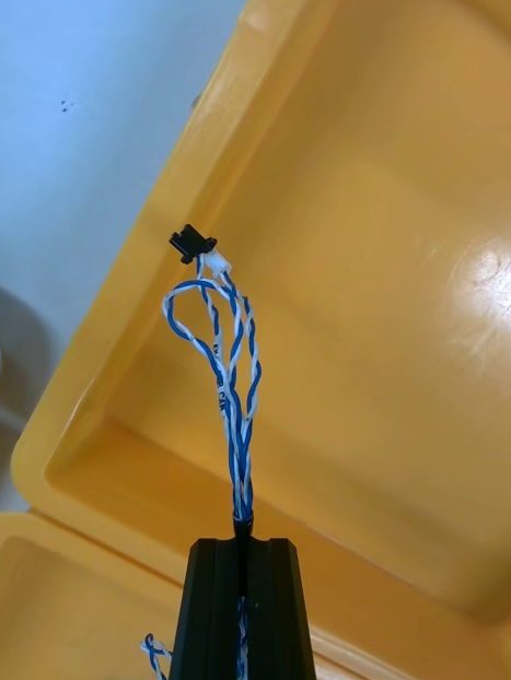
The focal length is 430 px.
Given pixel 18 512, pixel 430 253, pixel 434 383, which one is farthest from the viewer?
pixel 434 383

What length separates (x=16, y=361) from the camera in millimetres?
248

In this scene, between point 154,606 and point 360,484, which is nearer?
point 360,484

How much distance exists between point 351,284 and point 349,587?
0.176 m

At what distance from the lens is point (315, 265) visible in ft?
0.738

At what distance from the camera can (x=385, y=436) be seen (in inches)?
9.98

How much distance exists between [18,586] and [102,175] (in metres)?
0.284

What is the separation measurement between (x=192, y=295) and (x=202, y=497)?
4.56 inches

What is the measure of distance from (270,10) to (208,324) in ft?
0.466

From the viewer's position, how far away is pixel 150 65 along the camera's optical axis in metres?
0.200

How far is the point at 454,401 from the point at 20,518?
23.3cm

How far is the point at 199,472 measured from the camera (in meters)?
0.261

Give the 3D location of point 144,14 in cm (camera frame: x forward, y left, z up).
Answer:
(19.4, 5.0, 14.8)

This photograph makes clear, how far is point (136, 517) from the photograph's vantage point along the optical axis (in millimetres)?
208

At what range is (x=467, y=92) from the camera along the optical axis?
200mm

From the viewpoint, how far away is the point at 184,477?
252 mm

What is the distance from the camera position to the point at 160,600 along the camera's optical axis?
8.35 inches

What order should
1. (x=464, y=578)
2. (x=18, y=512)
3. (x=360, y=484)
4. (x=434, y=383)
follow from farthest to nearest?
(x=464, y=578)
(x=360, y=484)
(x=434, y=383)
(x=18, y=512)

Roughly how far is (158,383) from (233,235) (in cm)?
9.4

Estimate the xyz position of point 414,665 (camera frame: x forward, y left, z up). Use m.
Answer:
(0.231, -0.085, -0.175)

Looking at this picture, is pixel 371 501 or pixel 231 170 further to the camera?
pixel 371 501

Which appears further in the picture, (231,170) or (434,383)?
(434,383)

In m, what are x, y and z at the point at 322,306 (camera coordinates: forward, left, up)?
(0.231, -0.035, 0.018)
